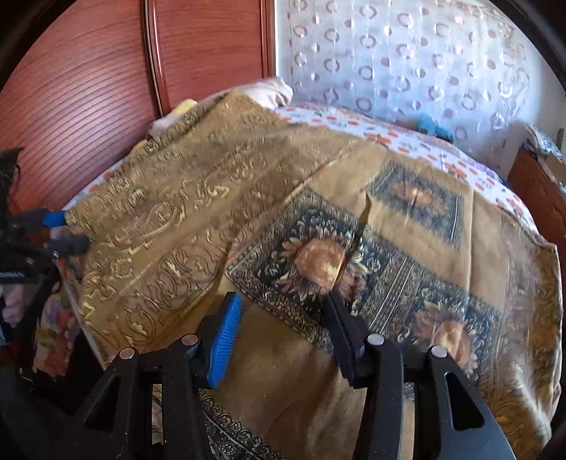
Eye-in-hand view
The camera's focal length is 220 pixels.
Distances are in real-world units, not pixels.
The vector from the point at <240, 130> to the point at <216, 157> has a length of 2.8 inches.
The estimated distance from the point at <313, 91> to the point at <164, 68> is 62.4 inches.
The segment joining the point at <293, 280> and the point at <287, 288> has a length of 0.3 inches.
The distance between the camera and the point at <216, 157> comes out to 8.7 inches.
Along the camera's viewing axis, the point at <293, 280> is 5.1 inches out.
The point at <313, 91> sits 69.7 inches from the camera.
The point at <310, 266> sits 5.3 inches from the camera.
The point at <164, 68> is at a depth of 21.3 inches.
